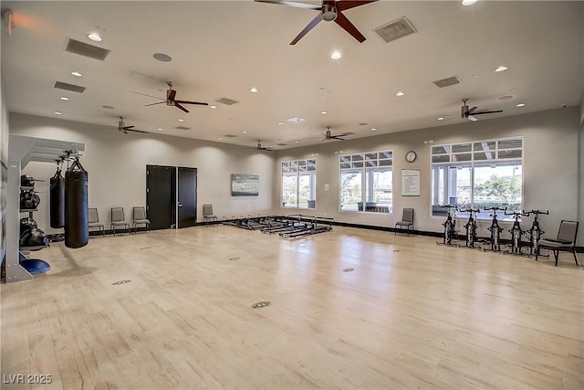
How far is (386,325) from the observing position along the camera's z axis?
3.04 metres

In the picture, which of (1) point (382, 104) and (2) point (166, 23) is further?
(1) point (382, 104)

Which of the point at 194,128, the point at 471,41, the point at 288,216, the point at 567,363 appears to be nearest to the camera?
the point at 567,363

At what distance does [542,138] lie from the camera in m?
7.31

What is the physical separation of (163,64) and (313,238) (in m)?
6.14

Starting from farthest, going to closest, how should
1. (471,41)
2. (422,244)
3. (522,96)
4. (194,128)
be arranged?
(194,128)
(422,244)
(522,96)
(471,41)

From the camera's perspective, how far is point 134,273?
495cm

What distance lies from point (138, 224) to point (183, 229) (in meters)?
1.64

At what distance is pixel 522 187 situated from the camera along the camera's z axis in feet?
25.1

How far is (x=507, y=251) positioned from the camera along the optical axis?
6836 mm

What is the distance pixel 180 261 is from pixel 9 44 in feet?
14.4

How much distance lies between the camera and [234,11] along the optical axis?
10.8 ft

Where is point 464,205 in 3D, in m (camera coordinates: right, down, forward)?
(5.47, 0.35, 8.75)

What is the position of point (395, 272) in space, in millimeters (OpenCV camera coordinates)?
(1907, 1428, 5066)

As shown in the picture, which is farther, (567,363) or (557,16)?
(557,16)

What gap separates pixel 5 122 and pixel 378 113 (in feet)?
30.5

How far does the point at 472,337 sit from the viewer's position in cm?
279

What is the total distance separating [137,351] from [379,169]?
10.0 meters

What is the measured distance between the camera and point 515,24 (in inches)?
137

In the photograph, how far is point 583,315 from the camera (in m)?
3.33

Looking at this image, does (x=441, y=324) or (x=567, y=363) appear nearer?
(x=567, y=363)

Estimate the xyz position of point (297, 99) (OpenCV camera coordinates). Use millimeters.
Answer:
(118, -2249, 6461)

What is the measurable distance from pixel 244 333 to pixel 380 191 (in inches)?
362
